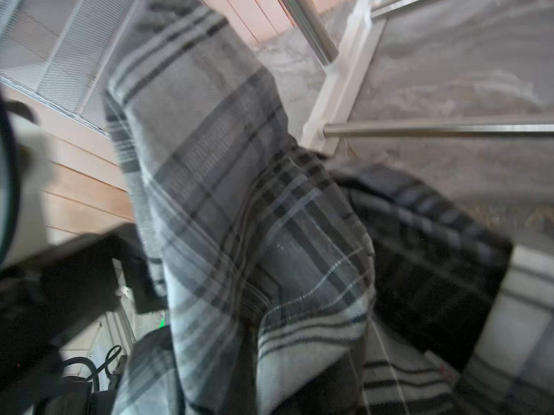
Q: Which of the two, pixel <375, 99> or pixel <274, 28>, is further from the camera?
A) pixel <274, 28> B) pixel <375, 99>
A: A) pixel <274, 28>
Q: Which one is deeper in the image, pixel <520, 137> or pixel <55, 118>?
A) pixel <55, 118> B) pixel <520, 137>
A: A) pixel <55, 118>
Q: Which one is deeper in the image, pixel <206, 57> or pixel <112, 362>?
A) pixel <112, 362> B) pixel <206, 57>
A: A) pixel <112, 362>
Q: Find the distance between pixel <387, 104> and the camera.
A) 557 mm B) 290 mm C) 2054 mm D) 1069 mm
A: B) 290 mm
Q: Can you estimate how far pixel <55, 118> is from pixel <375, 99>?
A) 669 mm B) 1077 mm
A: A) 669 mm
